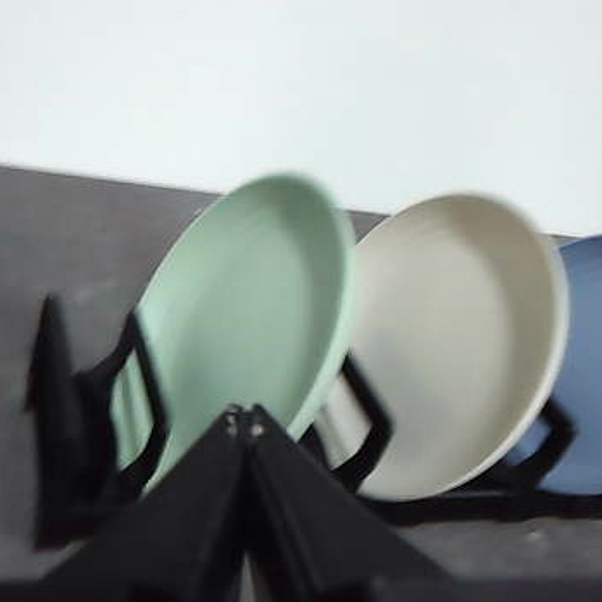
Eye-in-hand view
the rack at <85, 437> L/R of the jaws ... Left
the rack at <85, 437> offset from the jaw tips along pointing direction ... 28.7 cm
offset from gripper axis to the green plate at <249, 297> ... 0.2 cm to the right, 10.9 cm down
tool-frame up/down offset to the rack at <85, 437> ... 17.6 cm down
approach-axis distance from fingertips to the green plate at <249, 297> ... 33.5 cm
